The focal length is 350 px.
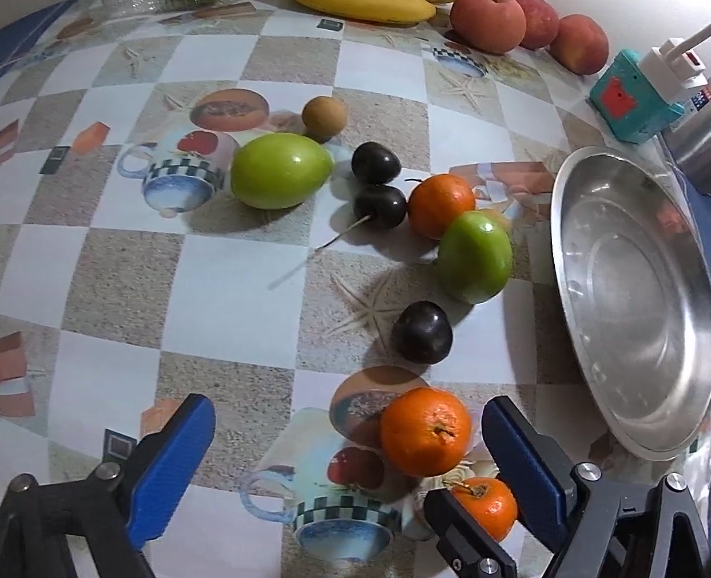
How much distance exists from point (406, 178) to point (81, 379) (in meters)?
0.214

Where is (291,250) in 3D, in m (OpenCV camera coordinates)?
(-0.032, -0.020, 0.176)

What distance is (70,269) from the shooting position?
5.93 inches

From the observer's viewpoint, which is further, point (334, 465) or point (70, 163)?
point (70, 163)

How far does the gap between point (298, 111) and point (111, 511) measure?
223 mm

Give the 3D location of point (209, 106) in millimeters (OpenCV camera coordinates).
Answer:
(-96, -122, 196)

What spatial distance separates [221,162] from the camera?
0.607 ft

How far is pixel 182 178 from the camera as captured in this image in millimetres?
178

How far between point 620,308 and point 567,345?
2.78 inches

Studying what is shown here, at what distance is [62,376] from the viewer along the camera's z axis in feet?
0.436

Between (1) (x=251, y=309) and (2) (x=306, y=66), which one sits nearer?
(1) (x=251, y=309)

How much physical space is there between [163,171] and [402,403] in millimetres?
181

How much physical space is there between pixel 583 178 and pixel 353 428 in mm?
229

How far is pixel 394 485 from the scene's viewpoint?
0.148 meters

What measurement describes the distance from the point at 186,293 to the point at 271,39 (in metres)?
0.212

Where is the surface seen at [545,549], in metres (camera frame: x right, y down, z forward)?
(0.116, 0.155, 0.145)

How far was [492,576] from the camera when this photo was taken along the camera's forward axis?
81mm

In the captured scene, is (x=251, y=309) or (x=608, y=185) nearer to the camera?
(x=251, y=309)

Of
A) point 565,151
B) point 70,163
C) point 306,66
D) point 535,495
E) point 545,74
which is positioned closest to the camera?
point 535,495

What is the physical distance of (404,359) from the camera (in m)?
0.168

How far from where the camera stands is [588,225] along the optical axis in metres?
0.218

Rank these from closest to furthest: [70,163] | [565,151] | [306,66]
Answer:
[70,163] → [306,66] → [565,151]

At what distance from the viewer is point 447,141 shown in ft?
0.703
